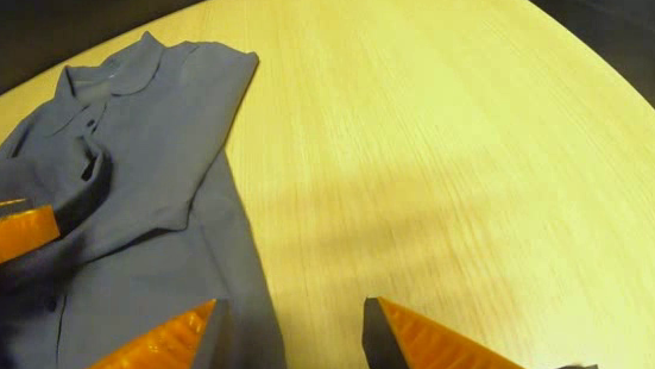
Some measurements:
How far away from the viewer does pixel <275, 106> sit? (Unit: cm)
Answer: 33.4 cm.
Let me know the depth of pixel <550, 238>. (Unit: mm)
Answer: 198 mm.
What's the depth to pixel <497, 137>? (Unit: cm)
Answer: 25.2 cm.
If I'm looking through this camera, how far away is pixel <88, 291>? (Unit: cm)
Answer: 24.7 cm.
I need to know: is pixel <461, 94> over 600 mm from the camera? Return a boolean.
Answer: False
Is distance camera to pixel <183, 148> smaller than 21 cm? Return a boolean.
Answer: False
